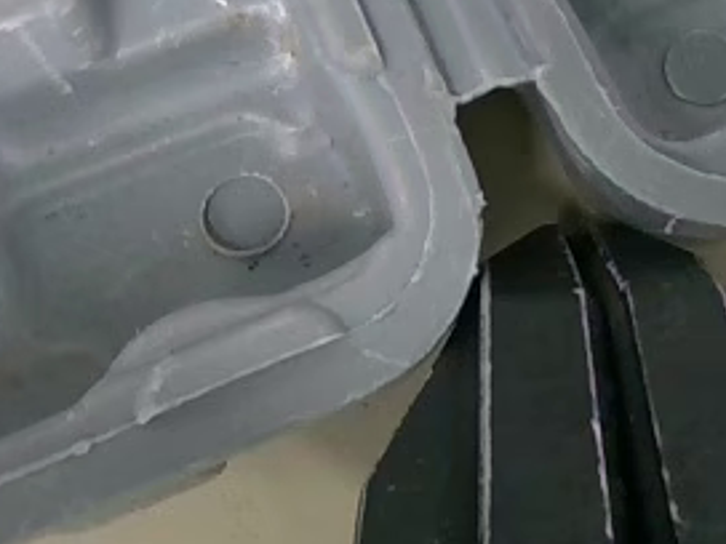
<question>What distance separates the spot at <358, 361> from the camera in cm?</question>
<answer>7.9 cm</answer>
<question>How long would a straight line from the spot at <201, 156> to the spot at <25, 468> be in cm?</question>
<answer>3.4 cm</answer>
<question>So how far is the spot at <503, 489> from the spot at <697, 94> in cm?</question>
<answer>5.3 cm</answer>
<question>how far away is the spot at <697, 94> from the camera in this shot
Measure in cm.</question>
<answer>9.9 cm</answer>
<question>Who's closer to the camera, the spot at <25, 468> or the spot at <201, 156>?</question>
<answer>the spot at <25, 468></answer>
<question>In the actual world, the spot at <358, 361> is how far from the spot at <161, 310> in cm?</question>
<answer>2.7 cm</answer>
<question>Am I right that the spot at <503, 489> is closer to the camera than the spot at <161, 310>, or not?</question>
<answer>yes</answer>
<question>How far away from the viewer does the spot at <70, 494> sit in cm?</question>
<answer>7.7 cm</answer>
